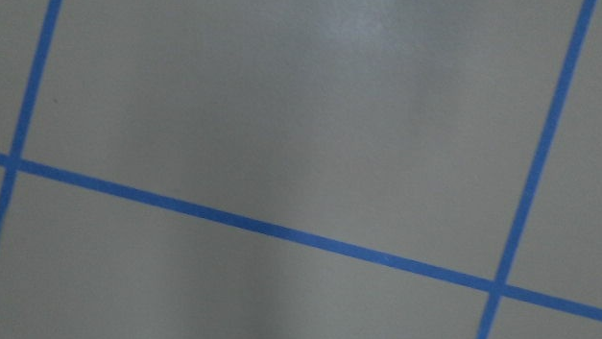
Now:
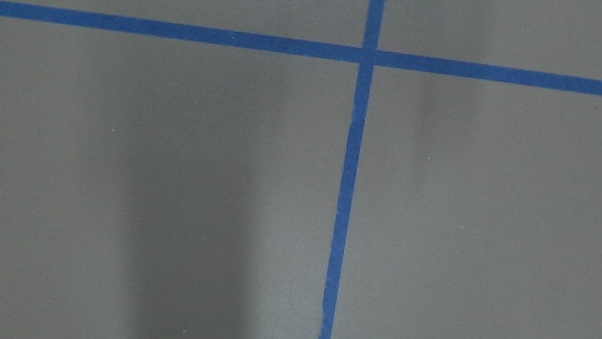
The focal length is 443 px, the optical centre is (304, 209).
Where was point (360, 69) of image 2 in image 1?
[490, 298]
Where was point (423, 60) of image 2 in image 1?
[545, 297]
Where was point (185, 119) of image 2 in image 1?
[334, 319]
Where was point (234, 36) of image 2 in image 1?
[388, 258]
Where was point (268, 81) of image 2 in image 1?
[411, 297]
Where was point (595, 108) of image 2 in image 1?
out of view
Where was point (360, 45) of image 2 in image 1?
[492, 279]
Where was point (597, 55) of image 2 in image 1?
out of view
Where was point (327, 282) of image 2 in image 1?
out of view
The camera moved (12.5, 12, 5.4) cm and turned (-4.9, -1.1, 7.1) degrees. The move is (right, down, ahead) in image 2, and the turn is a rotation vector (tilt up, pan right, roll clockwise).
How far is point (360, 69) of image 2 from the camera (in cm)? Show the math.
In image 1: (490, 298)
Lens distortion: small
Without the rotation = (490, 298) rotated by (4.9, 1.1, -7.1) degrees = (505, 236)
Parallax in y = 236 - 69 = 167 px
Pixels from centre = 236 - 209 = 27 px
Depth = (focal length · move down - pixels from centre · move ahead) / parallax = (443 · 12 - 27 · 5.4) / 167 = (5316 - 145.8) / 167 = 5170.2 / 167 = 31.0 cm
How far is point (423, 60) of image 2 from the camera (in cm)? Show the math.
In image 1: (545, 297)
Lens distortion: small
Without the rotation = (545, 297) rotated by (4.9, 1.1, -7.1) degrees = (560, 228)
Parallax in y = 228 - 60 = 168 px
Pixels from centre = 228 - 209 = 19 px
Depth = (focal length · move down - pixels from centre · move ahead) / parallax = (443 · 12 - 19 · 5.4) / 168 = (5316 - 102.6) / 168 = 5213.4 / 168 = 31.0 cm
